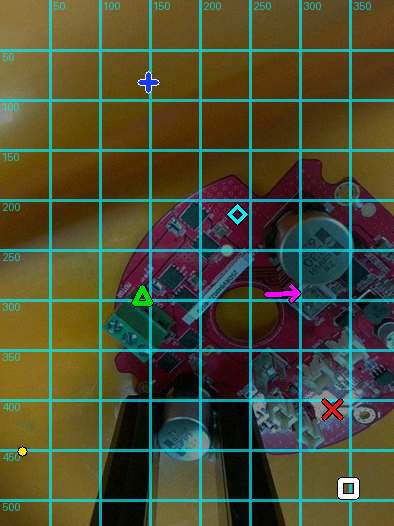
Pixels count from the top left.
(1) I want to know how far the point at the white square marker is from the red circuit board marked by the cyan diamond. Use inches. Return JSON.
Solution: {"value_in": 5}
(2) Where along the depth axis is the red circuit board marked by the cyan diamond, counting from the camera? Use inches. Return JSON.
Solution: {"value_in": 4}
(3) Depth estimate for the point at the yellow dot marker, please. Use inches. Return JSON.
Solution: {"value_in": 5}
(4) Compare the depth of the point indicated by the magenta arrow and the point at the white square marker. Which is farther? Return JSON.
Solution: {"value": "point at the white square marker"}
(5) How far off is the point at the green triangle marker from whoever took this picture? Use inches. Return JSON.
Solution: {"value_in": 4}
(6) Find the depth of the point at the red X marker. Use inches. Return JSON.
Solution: {"value_in": 4}
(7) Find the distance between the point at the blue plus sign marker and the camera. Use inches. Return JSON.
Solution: {"value_in": 3}
